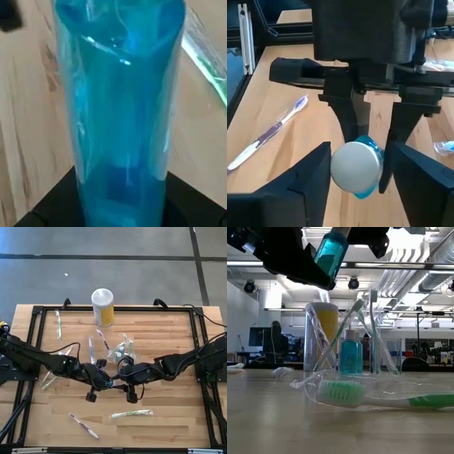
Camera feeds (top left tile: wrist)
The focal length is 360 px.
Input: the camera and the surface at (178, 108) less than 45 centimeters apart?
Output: Yes.
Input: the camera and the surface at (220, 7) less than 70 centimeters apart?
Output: Yes.
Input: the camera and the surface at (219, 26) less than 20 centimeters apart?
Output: No.
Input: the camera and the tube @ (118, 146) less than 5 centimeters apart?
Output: No.
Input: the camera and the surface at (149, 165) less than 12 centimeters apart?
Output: Yes.
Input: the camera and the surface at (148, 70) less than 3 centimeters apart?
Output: No.
